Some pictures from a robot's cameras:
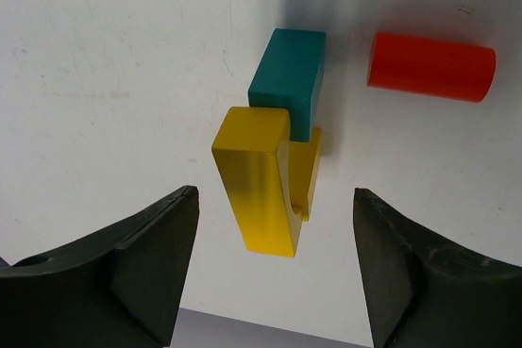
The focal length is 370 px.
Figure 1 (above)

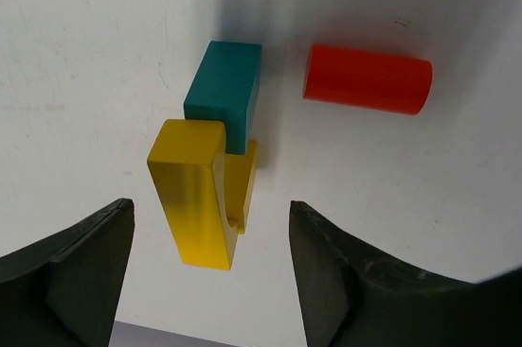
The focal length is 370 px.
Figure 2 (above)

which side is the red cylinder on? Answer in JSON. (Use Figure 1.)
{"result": "right"}
